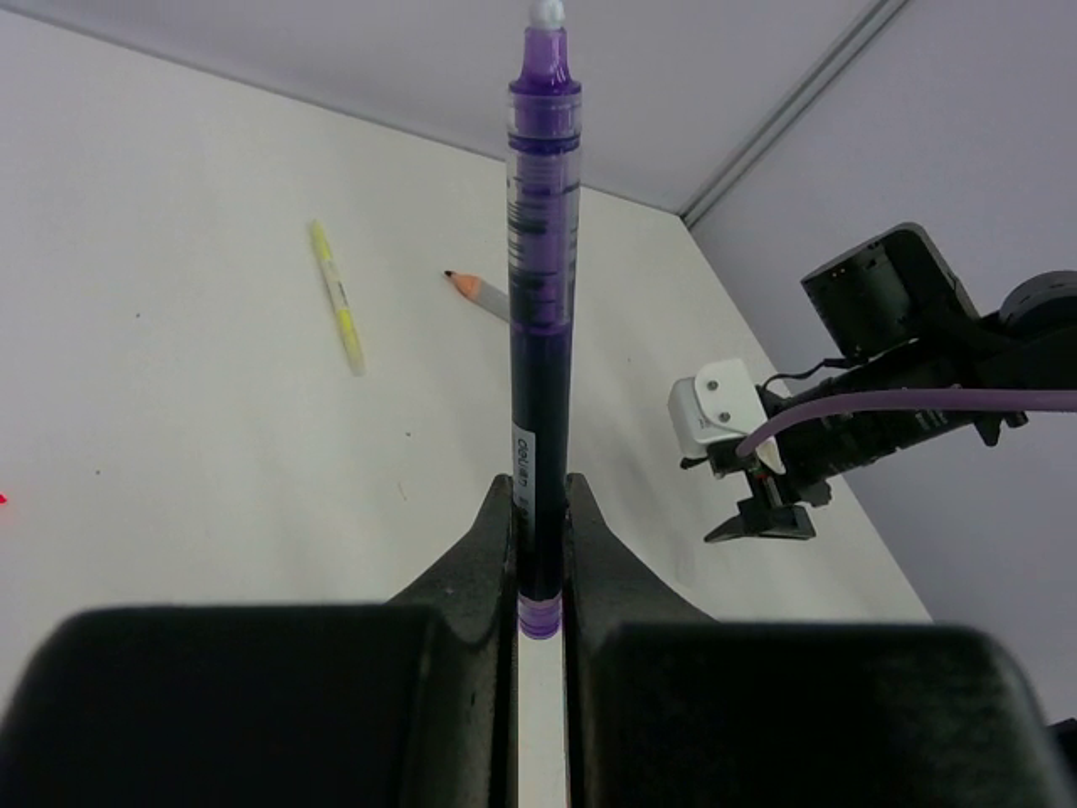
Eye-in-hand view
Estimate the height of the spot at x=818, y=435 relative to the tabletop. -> roughly 17.2cm
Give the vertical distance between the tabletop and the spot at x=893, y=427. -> roughly 20.7cm
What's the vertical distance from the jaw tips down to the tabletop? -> roughly 23.4cm
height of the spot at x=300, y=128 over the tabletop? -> roughly 0.0cm
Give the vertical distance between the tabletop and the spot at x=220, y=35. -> roughly 1.9cm
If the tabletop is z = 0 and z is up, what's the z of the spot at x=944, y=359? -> roughly 25.0cm
